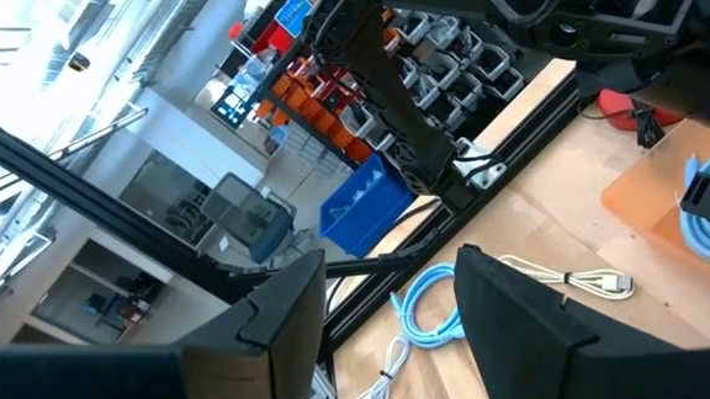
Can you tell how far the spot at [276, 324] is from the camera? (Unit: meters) About 0.065 m.
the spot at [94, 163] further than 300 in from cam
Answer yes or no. No.
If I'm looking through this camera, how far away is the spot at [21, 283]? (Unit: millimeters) About 4707 mm.
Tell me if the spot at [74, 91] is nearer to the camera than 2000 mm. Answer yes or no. No.
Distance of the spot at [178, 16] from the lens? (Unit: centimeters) About 460.9 cm.
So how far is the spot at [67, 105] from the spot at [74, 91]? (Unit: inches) About 6.5 in.
